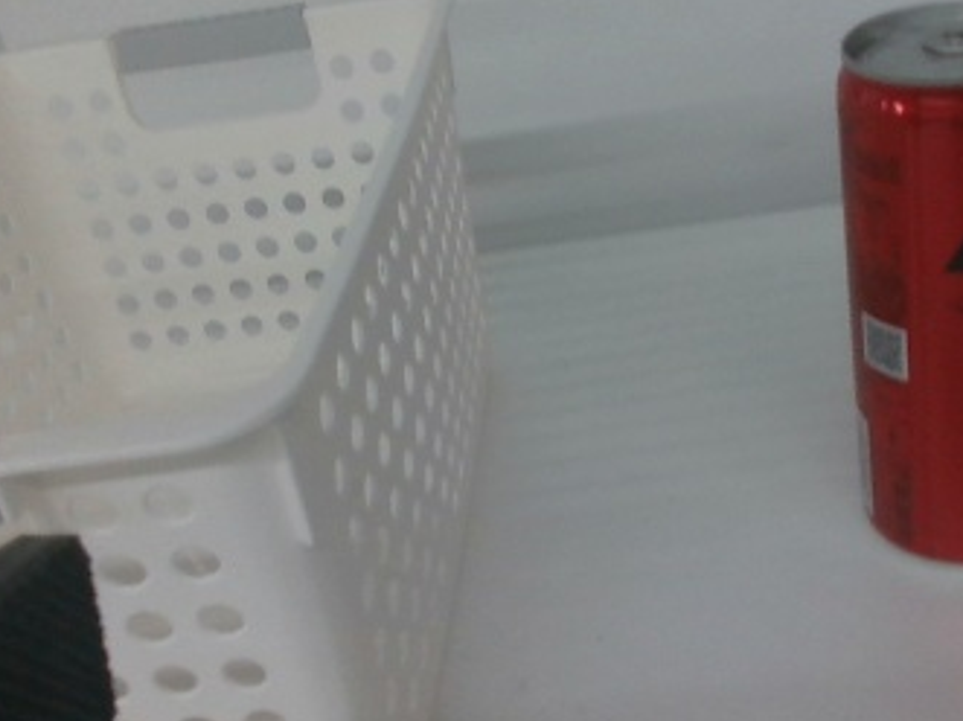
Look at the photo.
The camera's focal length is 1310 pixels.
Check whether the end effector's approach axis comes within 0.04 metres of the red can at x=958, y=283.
Nope.

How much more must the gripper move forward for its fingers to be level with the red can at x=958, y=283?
Around 198 millimetres.

